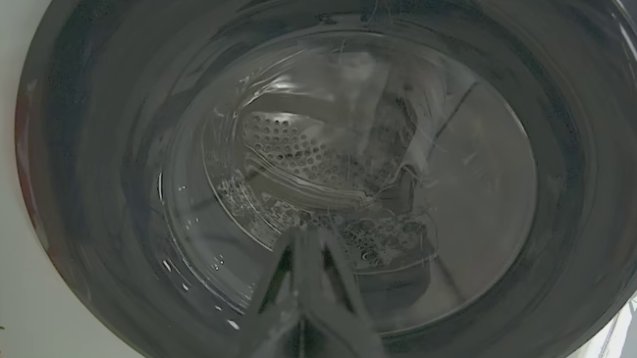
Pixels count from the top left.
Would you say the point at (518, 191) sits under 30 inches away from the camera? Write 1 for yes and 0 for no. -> 1
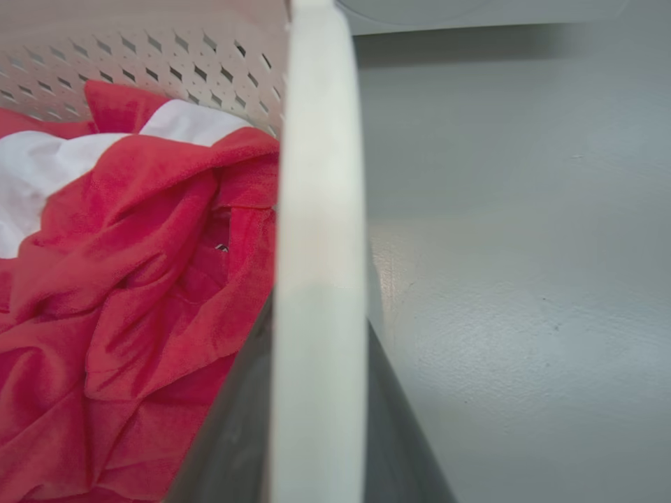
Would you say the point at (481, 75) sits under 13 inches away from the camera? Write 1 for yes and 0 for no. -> 1
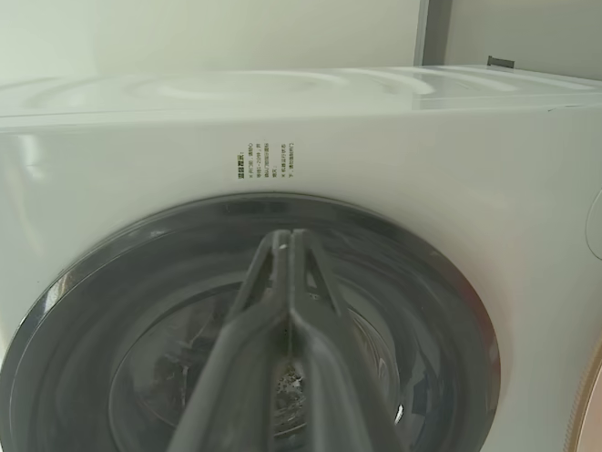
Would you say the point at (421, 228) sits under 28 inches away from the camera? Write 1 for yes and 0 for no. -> 1
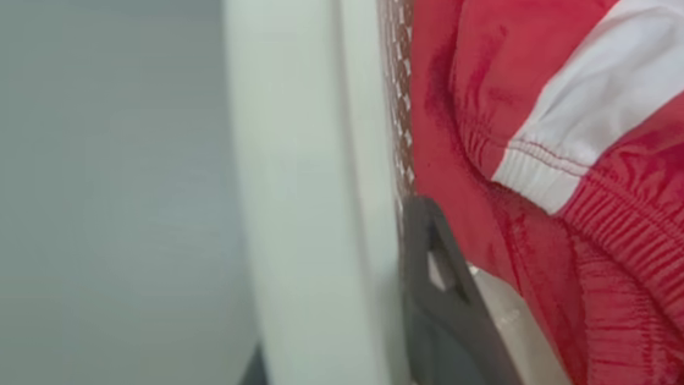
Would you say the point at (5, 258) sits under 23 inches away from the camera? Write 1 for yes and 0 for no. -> 1
